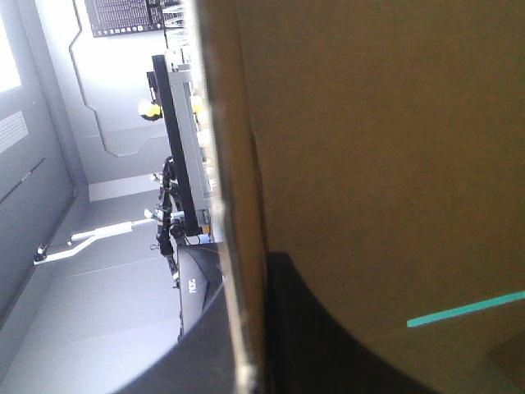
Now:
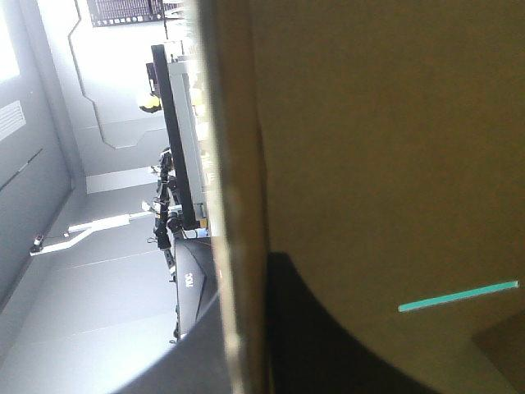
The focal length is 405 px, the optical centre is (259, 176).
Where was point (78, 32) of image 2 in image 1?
[79, 42]
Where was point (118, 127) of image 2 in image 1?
[120, 135]
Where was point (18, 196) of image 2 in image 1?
[21, 205]
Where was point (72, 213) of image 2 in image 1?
[75, 222]
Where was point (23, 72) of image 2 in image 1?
[24, 82]
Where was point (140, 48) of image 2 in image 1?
[141, 58]
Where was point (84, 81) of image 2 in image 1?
[85, 91]
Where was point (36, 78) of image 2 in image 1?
[38, 88]
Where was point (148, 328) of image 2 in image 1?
[151, 335]
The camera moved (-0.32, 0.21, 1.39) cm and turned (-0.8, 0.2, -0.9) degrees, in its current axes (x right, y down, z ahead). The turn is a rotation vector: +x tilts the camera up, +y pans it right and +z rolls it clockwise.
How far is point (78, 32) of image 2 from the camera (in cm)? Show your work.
Same point in image 1: (79, 42)
Lens distortion: small
Without the rotation = (79, 42) rotated by (0.8, -0.2, 0.9) degrees = (79, 33)
Parallax in x = 79 - 78 = 1 px, too small to triangulate
Depth by eye ≈ 293.2 cm
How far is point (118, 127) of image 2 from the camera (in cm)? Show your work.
Same point in image 1: (120, 135)
Lens distortion: small
Without the rotation = (120, 135) rotated by (0.8, -0.2, 0.9) degrees = (119, 127)
Parallax in x = 119 - 118 = 1 px, too small to triangulate
Depth by eye ≈ 330.1 cm
